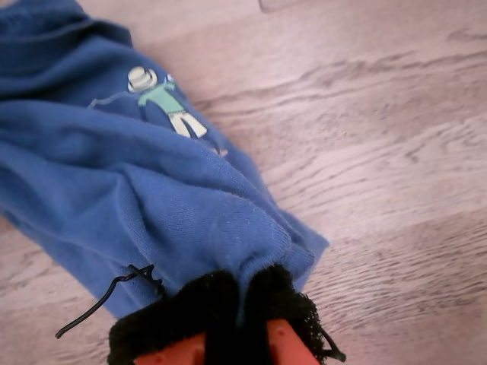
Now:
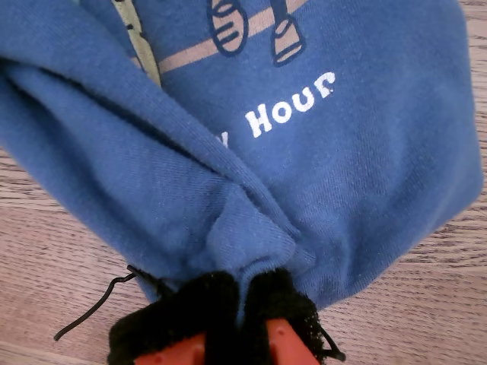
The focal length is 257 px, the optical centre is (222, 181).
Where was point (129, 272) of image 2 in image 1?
on the gripper
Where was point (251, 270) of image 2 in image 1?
moved
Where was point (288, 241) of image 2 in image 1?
moved
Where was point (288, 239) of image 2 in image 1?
moved
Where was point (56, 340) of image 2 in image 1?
out of view
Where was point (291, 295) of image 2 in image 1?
on the gripper
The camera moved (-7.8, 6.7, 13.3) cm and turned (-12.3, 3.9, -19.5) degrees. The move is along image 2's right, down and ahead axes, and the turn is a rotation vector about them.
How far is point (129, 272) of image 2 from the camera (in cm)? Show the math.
Same point in image 1: it moves with the camera, so can't triangulate
Estimated depth ≈ 11.4 cm
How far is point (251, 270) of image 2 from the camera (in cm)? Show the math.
Same point in image 1: it moved, so can't triangulate
Estimated depth ≈ 9.2 cm
